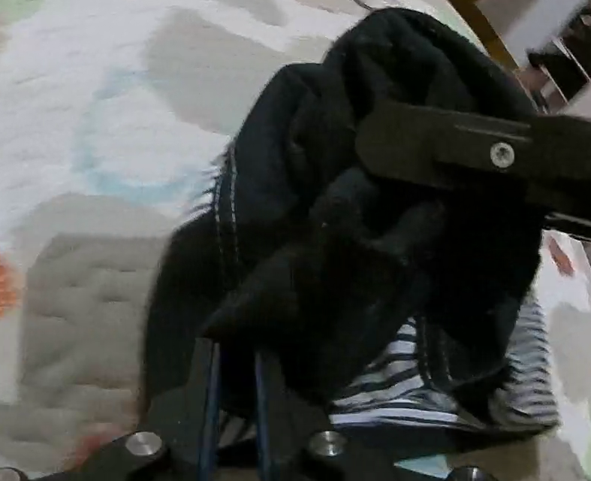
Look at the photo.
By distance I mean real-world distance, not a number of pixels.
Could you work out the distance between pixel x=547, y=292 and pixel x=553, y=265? 1.7 inches.
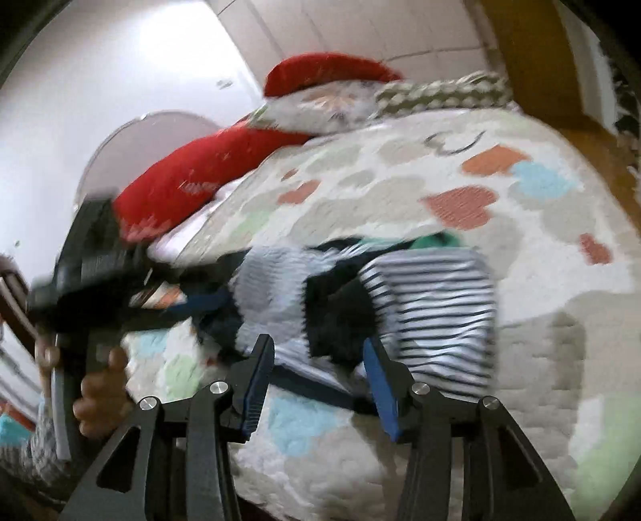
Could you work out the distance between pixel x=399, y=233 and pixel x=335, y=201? 5.7 inches.
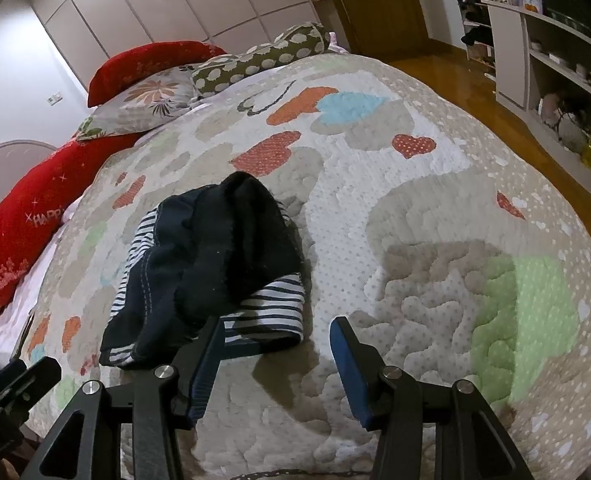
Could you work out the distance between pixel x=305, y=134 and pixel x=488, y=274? 9.7 inches.
